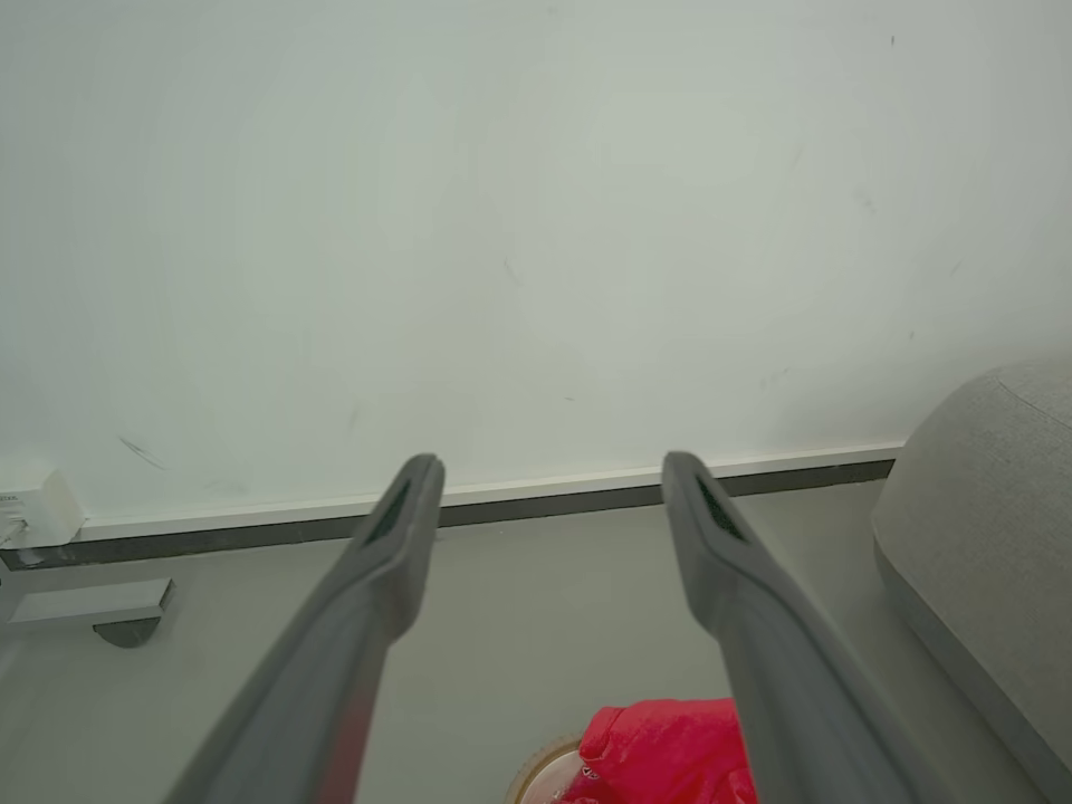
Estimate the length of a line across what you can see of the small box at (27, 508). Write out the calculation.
Physical size ≈ 11.0 cm
Endpoints: (6, 466), (45, 545)
Size in pixels = √((45 - 6)² + (545 - 466)²) = 88 px
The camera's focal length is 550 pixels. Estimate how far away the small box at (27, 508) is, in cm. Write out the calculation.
Distance from the camera = focal length × physical size / size in pixels = 550 × 11.0 / 88 = 68.8 cm
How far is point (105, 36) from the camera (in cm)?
46.4
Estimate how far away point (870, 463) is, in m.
0.878
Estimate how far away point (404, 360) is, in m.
0.673
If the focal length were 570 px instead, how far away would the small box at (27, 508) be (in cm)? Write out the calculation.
Distance from the camera = focal length × physical size / size in pixels = 570 × 11.0 / 88 = 71.2 cm
